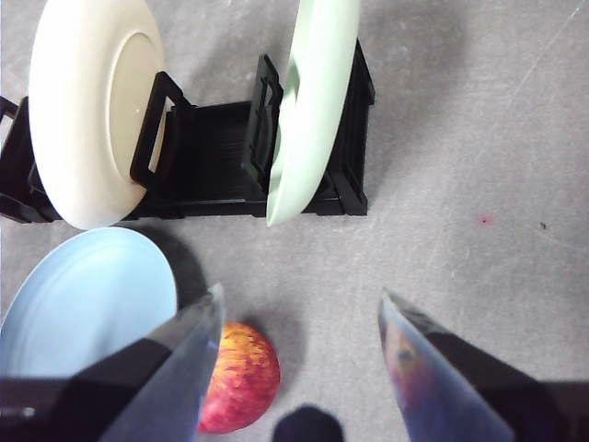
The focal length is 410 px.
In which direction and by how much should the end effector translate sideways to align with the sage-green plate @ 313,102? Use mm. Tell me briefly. Close to 6 millimeters to the right.
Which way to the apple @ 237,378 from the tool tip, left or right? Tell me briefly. The apple @ 237,378? left.
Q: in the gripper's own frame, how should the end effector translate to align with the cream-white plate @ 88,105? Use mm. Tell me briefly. Shift 131 millimeters to the left and 45 millimeters up.
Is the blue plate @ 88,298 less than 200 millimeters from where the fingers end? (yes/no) No.
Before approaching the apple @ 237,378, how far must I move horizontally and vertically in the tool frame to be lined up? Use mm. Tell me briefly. Go 39 millimeters to the left and 112 millimeters down.
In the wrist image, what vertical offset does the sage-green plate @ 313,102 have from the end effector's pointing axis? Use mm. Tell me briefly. About 53 millimeters up.
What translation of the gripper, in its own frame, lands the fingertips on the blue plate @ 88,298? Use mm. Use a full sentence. Move 203 millimeters to the left, 143 millimeters down and 230 millimeters forward.
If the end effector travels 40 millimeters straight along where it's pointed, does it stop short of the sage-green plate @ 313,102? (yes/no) Yes.
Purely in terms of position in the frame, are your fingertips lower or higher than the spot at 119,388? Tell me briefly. The fingertips are higher in the frame.
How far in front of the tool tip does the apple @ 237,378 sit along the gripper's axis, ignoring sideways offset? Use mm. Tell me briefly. About 90 millimeters, forward only.
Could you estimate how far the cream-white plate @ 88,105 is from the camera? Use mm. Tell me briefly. That's 258 millimeters.
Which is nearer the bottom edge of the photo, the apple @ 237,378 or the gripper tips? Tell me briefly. The apple @ 237,378 is nearer the bottom of the photo than the gripper tips.
